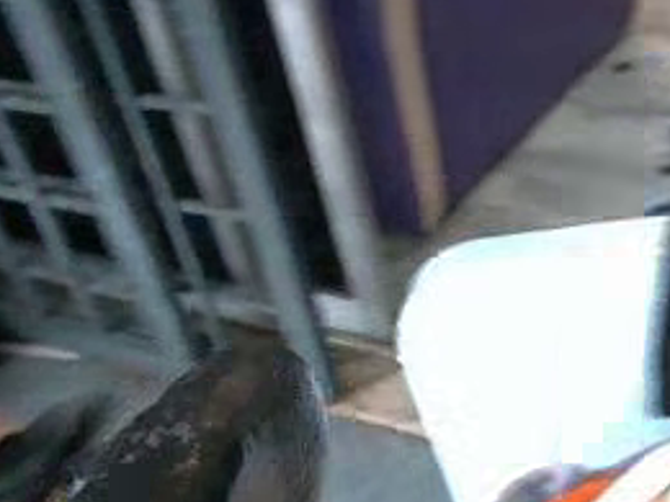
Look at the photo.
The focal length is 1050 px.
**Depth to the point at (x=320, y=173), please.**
about 1217mm

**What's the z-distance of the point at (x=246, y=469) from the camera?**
about 77mm

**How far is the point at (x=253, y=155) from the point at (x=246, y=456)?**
about 1008mm

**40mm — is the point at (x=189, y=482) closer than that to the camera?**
nope

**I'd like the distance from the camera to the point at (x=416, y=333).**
about 421mm

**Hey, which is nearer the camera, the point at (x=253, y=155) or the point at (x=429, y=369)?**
the point at (x=429, y=369)

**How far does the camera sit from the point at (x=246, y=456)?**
about 78mm

